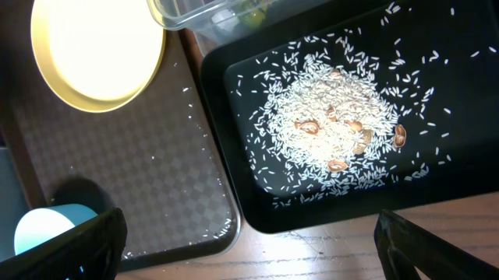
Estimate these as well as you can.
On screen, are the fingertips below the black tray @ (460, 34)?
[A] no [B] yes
[B]
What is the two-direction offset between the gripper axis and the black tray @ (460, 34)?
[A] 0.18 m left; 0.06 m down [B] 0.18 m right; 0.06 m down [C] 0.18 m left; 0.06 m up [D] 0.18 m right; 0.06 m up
[D]
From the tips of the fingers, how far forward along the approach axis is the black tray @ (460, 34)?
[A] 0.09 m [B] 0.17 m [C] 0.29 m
[B]
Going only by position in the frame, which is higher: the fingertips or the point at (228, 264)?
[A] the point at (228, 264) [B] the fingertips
[B]
